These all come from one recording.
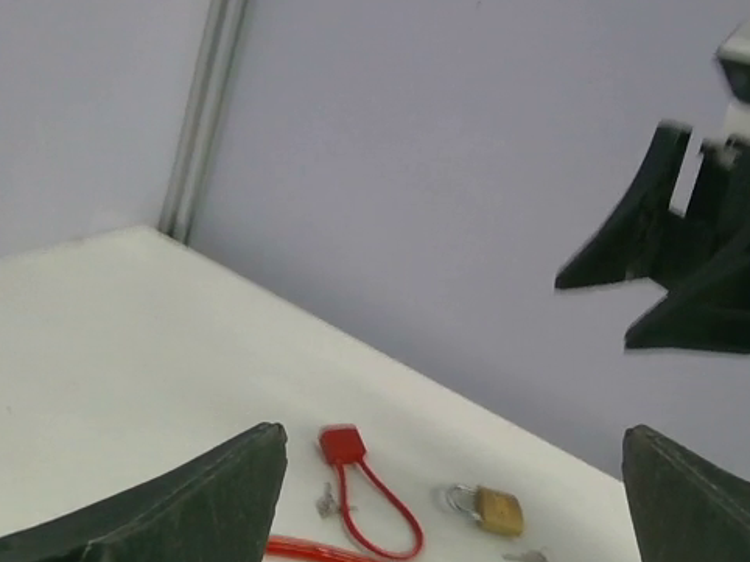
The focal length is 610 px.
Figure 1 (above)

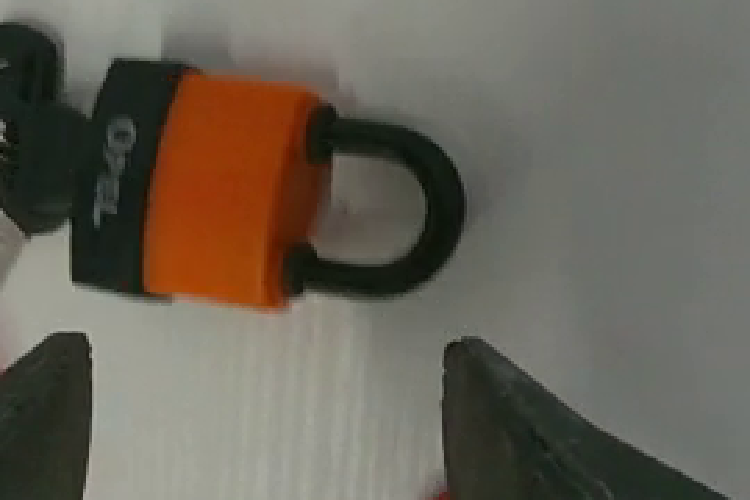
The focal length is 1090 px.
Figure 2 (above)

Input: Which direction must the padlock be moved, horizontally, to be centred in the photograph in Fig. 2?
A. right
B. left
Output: A
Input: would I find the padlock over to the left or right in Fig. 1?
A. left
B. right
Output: B
